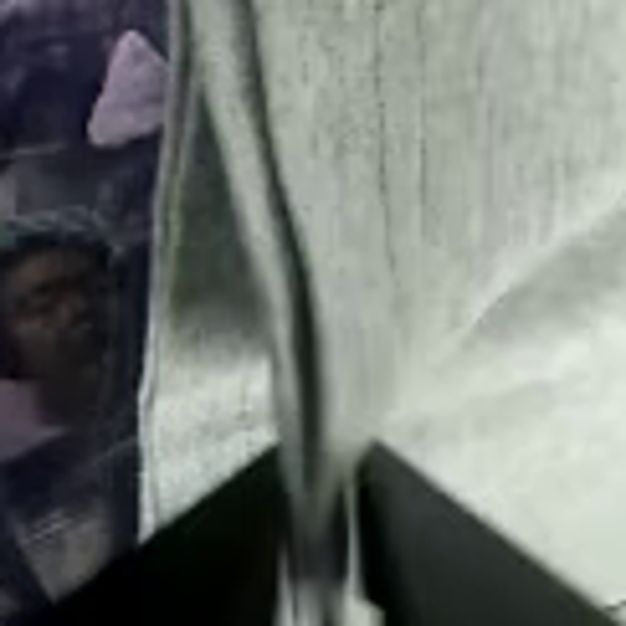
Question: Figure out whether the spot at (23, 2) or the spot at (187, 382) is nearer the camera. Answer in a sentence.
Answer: Between the spot at (187, 382) and the spot at (23, 2), the one closer to the camera is the spot at (23, 2).

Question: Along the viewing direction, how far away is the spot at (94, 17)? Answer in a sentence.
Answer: The distance from the camera to the spot at (94, 17) is 17.3 centimeters.

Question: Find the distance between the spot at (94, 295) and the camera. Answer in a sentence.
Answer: The spot at (94, 295) has a depth from the camera of 20.8 centimeters.

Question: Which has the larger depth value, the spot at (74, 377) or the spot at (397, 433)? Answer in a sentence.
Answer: Looking at the spot at (74, 377) and the spot at (397, 433), the one further back is the spot at (397, 433).

